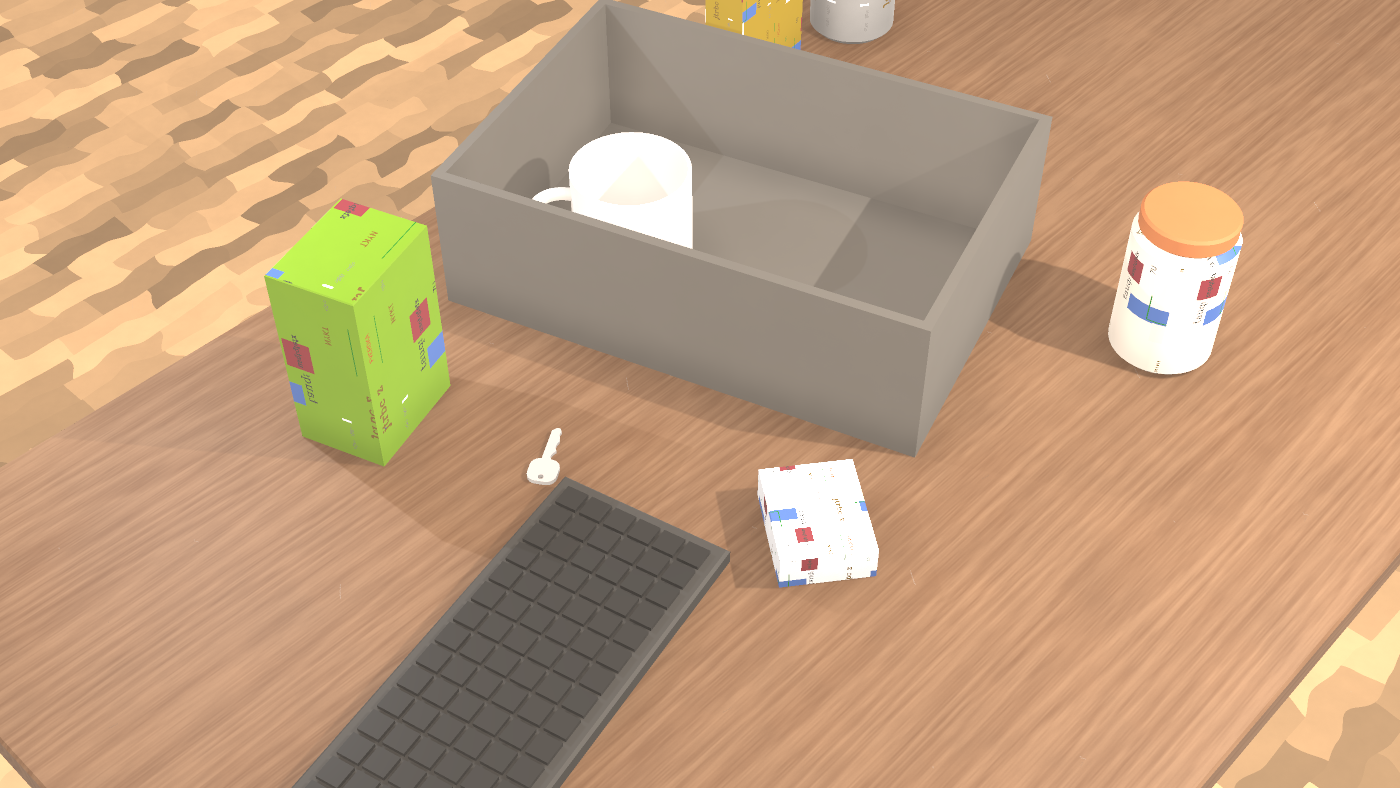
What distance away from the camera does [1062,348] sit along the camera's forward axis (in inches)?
50.25

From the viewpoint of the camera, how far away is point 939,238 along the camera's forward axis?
1.362 metres

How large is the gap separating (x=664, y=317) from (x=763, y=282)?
9.7cm

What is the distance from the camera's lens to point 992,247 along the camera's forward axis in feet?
4.004

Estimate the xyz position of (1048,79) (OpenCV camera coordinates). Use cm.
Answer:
(30.8, -27.8, 152.1)

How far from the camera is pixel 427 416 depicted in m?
1.228

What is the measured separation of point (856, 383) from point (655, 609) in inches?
8.56

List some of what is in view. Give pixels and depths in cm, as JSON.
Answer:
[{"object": "key", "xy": [545, 463], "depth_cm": 119.1}, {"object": "jar", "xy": [1176, 277], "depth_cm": 118.5}]

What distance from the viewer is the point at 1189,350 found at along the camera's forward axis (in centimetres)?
123.3

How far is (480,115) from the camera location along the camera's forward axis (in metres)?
2.820

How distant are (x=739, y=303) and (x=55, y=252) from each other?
172.4 cm

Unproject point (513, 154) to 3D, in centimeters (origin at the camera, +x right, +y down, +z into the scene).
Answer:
(-14.3, -18.4, 132.2)

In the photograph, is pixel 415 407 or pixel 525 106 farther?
pixel 525 106

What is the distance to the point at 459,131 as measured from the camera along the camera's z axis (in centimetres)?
278.9

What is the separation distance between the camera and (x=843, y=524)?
1119mm

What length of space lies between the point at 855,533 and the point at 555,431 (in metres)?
0.235

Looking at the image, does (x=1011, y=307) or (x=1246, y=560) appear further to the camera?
(x=1011, y=307)

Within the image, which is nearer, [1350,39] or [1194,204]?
[1194,204]
